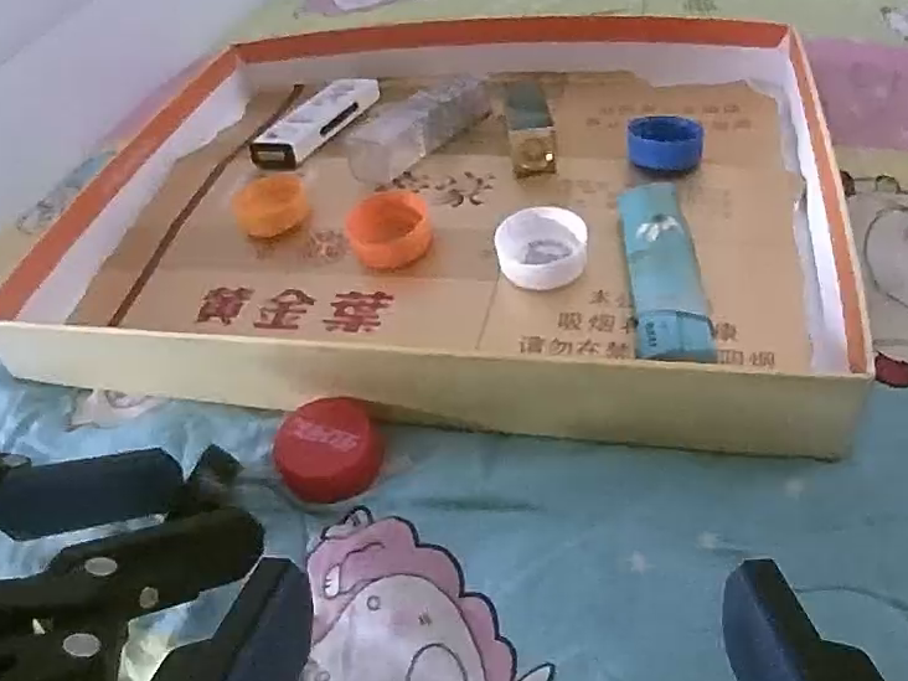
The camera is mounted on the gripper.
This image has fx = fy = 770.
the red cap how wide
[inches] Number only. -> 1.2
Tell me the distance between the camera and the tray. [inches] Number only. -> 8.8
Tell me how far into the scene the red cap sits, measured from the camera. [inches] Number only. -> 8.0
